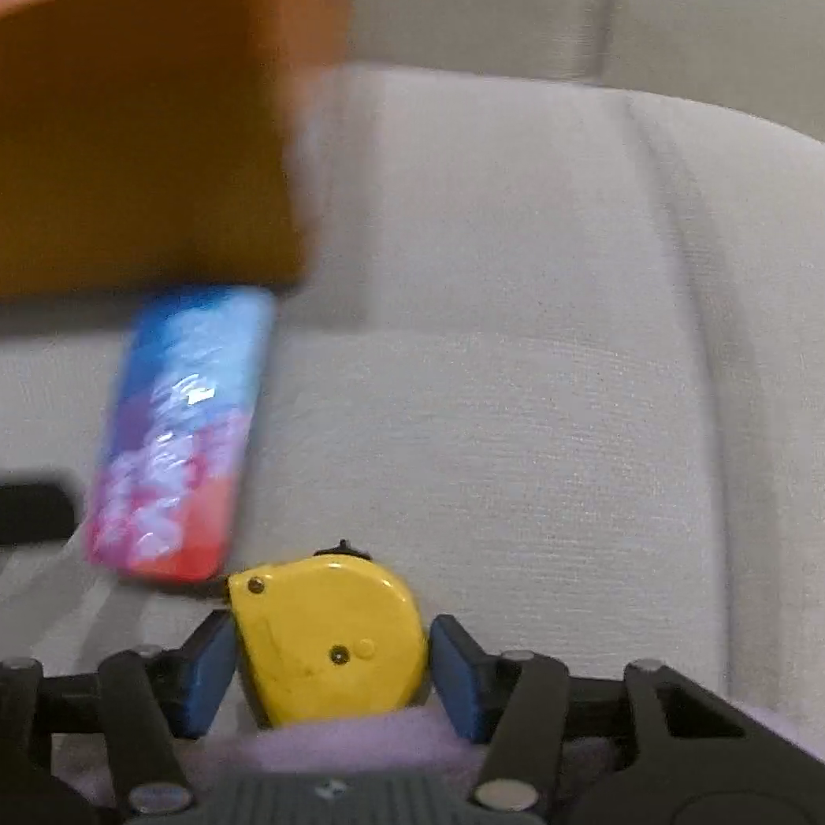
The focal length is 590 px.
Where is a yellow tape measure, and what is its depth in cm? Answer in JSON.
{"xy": [334, 640], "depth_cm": 12.8}
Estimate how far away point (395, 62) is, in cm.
25.0
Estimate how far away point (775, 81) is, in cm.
19.3
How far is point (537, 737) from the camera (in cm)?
7.1
